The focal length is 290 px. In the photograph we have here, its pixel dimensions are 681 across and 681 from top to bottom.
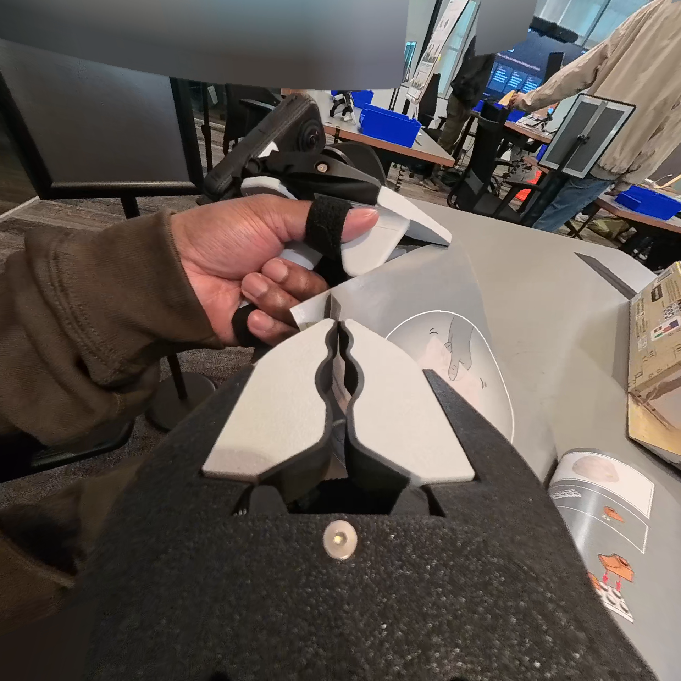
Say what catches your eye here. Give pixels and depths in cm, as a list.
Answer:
- thin sheet (413, 292): 17.0 cm
- cardboard box (655, 353): 30.4 cm
- booklet (604, 515): 15.0 cm
- grey table (544, 281): 45.1 cm

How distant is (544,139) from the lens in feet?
8.386

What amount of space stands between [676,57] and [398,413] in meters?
2.302

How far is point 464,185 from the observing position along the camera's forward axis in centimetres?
214.0

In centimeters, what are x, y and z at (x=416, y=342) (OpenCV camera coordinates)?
(4.6, 0.1, 17.2)

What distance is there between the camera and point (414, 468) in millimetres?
66

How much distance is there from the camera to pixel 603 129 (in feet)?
4.601

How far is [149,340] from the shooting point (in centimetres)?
17.8

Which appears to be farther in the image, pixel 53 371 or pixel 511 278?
pixel 511 278

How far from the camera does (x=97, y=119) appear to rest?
43.7 centimetres

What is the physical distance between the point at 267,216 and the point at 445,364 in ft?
0.463

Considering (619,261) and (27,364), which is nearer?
(27,364)

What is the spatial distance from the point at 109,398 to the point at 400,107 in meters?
5.501

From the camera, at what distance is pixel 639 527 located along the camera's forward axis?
0.146 meters

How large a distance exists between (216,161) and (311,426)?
3.193 meters

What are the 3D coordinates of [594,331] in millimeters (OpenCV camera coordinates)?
(334, -12, 375)

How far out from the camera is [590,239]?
3646mm

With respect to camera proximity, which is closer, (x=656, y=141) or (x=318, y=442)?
(x=318, y=442)
